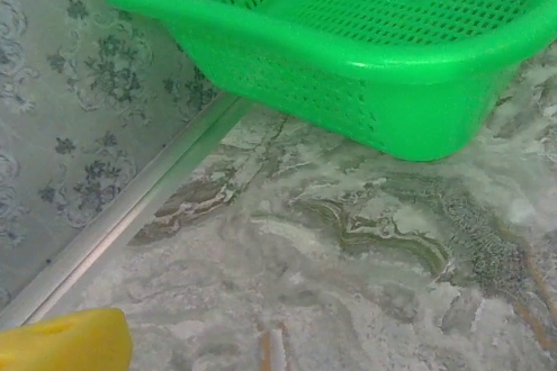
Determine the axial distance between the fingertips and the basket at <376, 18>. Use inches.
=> 11.1
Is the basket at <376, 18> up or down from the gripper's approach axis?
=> up
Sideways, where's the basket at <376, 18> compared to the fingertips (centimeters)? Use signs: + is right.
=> +2.4
